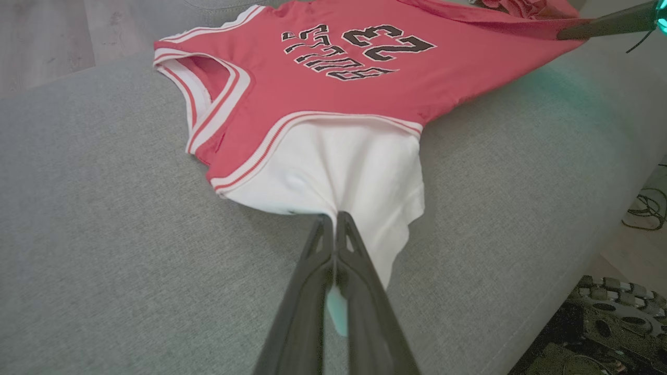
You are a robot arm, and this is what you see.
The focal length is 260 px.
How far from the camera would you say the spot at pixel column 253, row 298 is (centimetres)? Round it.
16
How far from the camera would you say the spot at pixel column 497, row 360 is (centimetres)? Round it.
16
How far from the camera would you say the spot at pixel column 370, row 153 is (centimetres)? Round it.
15
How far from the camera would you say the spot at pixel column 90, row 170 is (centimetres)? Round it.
19
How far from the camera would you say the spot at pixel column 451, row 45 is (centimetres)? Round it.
29
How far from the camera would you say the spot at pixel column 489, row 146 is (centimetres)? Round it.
24
